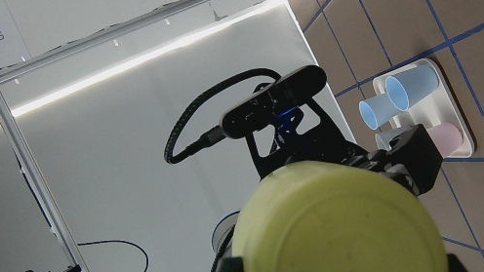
1. how long is the cup @ (407,87) actually, not in the image
Report lengths in millimeters.
104mm end to end.
2. Before I do anything, I need to know how wide the cup @ (407,87) is. Report lengths in millimeters.
Just about 64mm.
3. What distance separates the cup @ (407,87) from the camera (millimeters)?
The camera is 881mm from the cup @ (407,87).
